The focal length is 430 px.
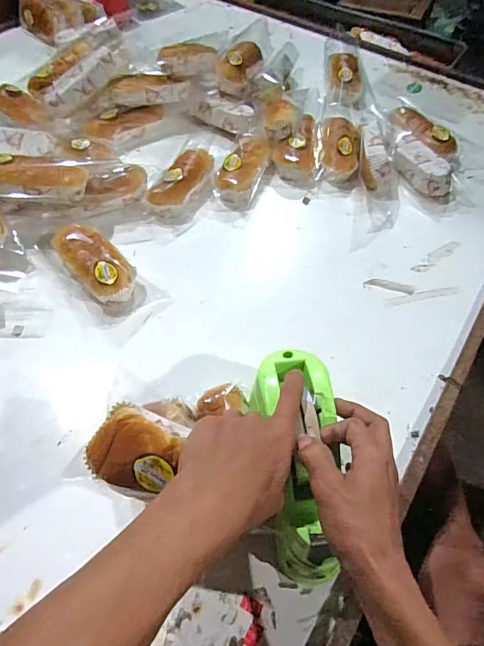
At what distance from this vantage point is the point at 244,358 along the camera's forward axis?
55.6cm

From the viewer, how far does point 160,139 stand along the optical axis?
773 mm

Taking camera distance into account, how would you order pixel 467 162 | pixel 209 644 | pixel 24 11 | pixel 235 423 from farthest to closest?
pixel 24 11 → pixel 467 162 → pixel 209 644 → pixel 235 423

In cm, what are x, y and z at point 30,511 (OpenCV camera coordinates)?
(-21.2, 18.9, 42.6)

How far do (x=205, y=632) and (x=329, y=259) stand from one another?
0.48 meters

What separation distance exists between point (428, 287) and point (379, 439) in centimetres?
33.0

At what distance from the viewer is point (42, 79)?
791mm

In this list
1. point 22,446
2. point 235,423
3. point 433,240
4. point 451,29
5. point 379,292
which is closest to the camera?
point 235,423

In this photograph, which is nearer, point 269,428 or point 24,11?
point 269,428

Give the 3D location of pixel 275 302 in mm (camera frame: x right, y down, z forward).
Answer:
(47, -29, 596)

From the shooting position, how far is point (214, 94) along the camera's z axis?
0.80m

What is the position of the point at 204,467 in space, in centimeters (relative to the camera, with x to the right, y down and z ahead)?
(-2.5, 9.8, 28.8)

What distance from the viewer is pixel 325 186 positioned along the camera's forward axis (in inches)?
28.52

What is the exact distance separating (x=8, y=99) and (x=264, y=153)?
476 millimetres

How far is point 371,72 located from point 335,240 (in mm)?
534

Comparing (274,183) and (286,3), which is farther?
(286,3)

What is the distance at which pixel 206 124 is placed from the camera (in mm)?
786

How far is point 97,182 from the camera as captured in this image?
0.63 m

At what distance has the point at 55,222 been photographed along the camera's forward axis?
0.66m

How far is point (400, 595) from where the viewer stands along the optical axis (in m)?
0.28

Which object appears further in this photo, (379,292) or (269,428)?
(379,292)

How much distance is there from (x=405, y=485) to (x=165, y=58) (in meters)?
0.77

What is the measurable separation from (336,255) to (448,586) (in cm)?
43.8
